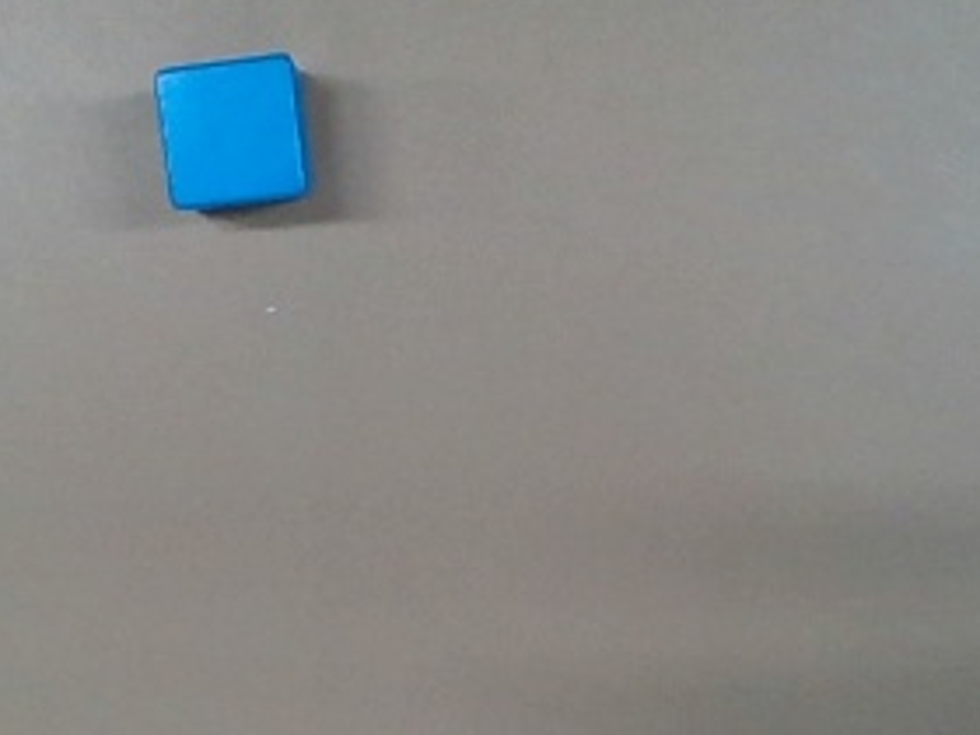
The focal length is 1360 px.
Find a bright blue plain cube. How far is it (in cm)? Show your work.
Pixel: (229, 117)
Edge pixels: (223, 60), (243, 206)
Size in pixels = √((243 − 223)² + (206 − 60)²) = 147 px
Actual size ≈ 5.1 cm
Distance = focal length × actual size ÷ size in pixels = 1360 × 5.1 ÷ 147 = 47.2 cm
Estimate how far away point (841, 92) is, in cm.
52.1
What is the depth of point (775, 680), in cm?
55.5
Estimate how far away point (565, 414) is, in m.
0.541
